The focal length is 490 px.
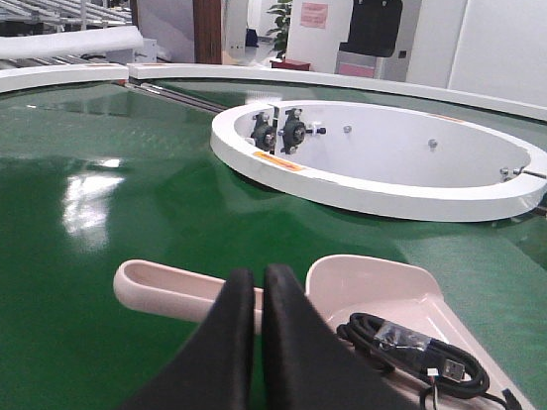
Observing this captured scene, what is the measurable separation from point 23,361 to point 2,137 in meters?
0.539

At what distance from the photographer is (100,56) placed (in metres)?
1.742

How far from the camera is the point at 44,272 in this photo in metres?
0.428

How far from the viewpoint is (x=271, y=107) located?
1.013 m

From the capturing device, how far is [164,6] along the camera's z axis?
1.967 metres

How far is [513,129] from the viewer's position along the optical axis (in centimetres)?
127.8

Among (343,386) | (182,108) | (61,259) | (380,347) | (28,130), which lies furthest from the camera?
(182,108)

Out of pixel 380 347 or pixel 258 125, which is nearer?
pixel 380 347

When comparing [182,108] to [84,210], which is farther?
[182,108]

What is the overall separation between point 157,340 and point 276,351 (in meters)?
0.300

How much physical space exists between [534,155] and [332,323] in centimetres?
63.4

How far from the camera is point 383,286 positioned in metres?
0.442

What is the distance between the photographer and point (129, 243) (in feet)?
1.624

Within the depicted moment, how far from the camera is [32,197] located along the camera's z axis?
56.3 centimetres

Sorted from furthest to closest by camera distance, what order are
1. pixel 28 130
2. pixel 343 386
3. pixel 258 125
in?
pixel 258 125 > pixel 28 130 > pixel 343 386

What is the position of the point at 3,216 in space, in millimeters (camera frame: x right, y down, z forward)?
(-286, 12, 513)

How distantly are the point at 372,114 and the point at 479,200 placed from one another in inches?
22.05

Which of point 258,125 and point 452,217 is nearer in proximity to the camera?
point 452,217

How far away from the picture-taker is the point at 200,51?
1923mm

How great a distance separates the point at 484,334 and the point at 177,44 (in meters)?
1.839

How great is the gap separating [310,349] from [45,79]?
47.26 inches

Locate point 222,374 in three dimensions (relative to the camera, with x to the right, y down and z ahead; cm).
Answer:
(-0.8, 2.7, 7.9)

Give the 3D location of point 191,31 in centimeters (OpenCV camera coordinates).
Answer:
(-32.7, -69.4, 190.5)
